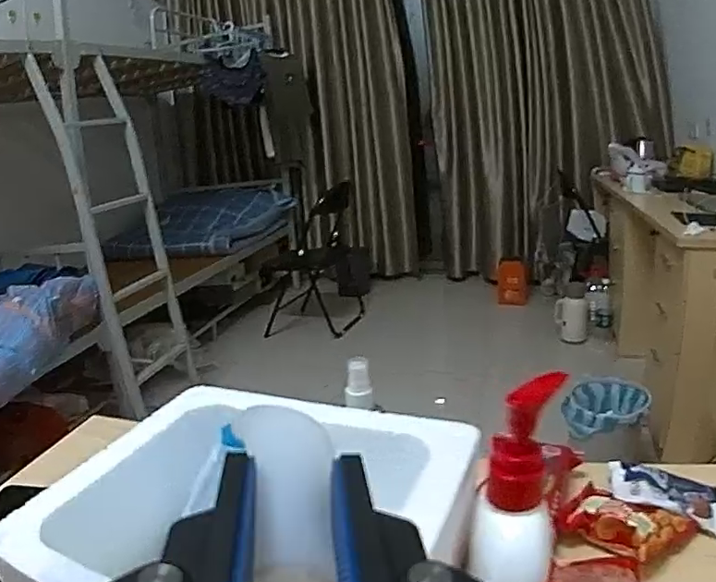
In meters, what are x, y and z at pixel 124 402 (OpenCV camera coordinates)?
(-0.896, 0.427, 2.024)

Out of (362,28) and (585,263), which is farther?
(362,28)

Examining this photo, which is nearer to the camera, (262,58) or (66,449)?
(66,449)

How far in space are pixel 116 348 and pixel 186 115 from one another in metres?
2.640

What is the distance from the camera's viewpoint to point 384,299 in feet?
11.362

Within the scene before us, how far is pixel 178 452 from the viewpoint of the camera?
0.982 feet

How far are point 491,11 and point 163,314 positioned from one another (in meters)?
2.645

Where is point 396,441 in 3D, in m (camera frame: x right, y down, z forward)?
(0.021, 0.076, 0.281)

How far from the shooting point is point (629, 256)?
2.239m

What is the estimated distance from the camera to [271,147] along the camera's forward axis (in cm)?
333.9

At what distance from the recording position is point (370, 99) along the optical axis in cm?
355.6

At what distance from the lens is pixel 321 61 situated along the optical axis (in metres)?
3.543

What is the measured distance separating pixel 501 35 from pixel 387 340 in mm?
2026

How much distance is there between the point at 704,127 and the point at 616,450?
1.918 metres

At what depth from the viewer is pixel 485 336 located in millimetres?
2769

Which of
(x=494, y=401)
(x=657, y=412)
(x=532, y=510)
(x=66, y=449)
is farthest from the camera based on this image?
(x=494, y=401)

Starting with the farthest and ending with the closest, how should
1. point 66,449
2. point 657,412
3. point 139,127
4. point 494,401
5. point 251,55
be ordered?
point 139,127 > point 251,55 > point 494,401 > point 657,412 > point 66,449

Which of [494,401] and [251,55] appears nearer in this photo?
[494,401]

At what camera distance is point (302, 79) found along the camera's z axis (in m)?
3.539

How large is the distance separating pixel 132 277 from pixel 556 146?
260.3cm

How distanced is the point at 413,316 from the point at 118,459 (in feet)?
9.553

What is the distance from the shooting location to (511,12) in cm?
314.8

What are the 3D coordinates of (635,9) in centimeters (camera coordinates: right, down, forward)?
(177.7, -175.9, 292.9)
